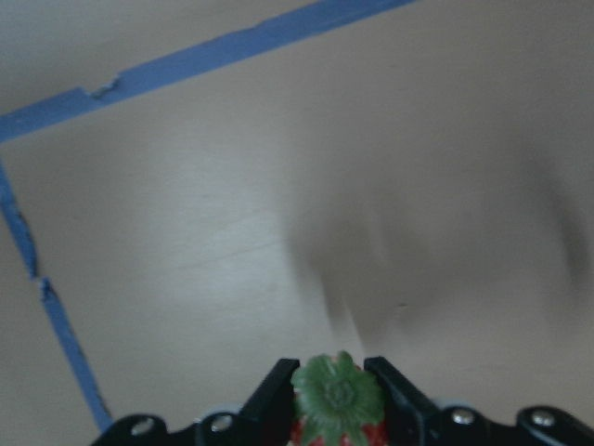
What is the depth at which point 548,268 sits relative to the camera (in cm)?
16.3

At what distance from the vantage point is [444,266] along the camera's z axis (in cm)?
16.9

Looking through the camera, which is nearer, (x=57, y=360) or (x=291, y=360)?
(x=291, y=360)

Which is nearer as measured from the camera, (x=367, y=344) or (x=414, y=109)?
(x=414, y=109)

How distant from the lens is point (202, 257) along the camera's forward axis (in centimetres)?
18.4

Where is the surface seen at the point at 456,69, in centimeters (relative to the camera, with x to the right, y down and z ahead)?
(5.5, -5.4, 15.1)

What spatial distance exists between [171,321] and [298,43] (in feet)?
0.422

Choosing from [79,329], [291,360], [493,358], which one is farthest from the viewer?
[79,329]

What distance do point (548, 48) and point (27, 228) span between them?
220mm

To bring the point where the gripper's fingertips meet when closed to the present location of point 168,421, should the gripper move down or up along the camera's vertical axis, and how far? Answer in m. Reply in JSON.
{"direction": "down", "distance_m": 0.037}

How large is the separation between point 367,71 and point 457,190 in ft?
0.181

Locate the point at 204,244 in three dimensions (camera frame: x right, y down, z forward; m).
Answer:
(-0.039, 0.009, 0.182)

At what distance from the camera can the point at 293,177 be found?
16.9 centimetres

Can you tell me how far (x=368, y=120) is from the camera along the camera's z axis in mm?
159

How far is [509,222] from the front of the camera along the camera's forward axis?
0.161 metres

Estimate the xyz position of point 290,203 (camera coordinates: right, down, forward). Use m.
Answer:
(-0.003, -0.009, 0.172)

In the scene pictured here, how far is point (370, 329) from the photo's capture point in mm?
180

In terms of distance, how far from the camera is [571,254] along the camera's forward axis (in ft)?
0.526

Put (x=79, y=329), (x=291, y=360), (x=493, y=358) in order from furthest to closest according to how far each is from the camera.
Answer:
1. (x=79, y=329)
2. (x=493, y=358)
3. (x=291, y=360)

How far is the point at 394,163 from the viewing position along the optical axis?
0.531 ft

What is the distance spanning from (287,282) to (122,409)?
10.9 cm

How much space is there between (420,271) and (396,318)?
0.073 feet

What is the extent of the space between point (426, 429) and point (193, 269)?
0.116m

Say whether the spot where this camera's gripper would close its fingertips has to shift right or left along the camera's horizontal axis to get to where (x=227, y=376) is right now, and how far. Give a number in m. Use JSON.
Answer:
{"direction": "left", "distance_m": 0.044}

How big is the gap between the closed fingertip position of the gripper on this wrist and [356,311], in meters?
0.031

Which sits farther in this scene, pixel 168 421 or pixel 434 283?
pixel 168 421

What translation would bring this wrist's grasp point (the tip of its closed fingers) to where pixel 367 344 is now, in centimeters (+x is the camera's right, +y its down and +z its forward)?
(1.7, -0.7, 2.2)
